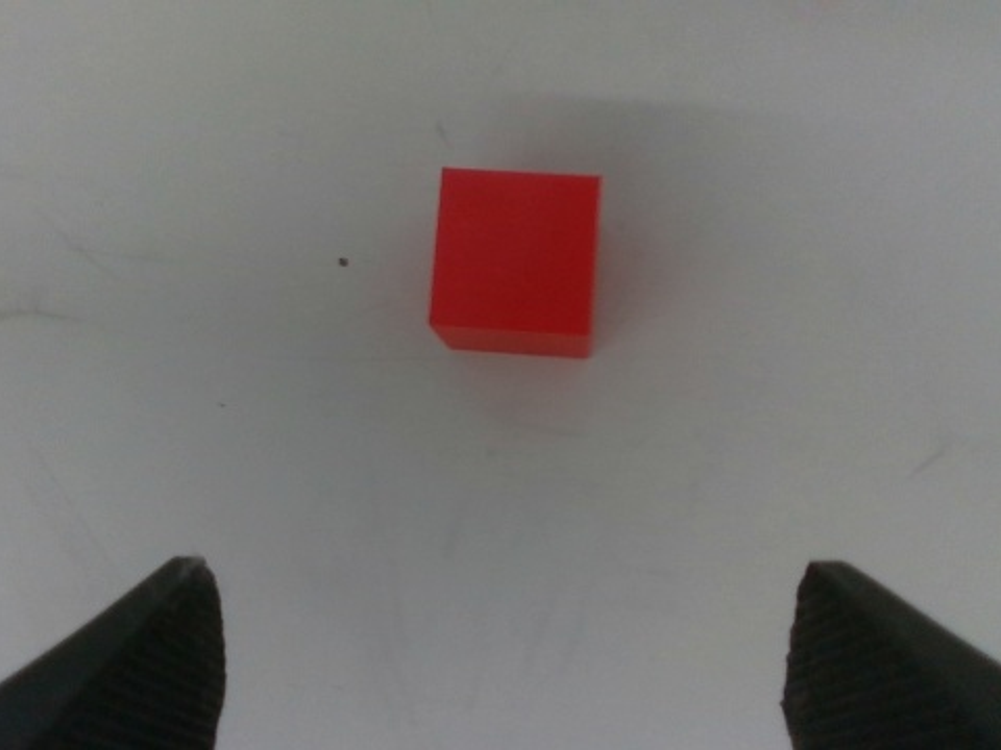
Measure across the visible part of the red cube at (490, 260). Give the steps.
True size ≈ 4.7 cm
Edges: (434, 257), (594, 267)
Size in the image = sqrt((594 - 434)^2 + (267 - 257)^2) = 160 px
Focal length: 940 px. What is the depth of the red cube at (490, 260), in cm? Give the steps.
Distance from the camera = focal length * true size / size in the image = 940 * 4.7 / 160 = 27.6 cm
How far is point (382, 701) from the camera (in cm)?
31.3
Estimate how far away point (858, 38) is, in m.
0.324
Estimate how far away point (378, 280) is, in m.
0.331
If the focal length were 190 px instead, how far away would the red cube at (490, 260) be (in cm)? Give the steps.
Distance from the camera = focal length * true size / size in the image = 190 * 4.7 / 160 = 5.6 cm
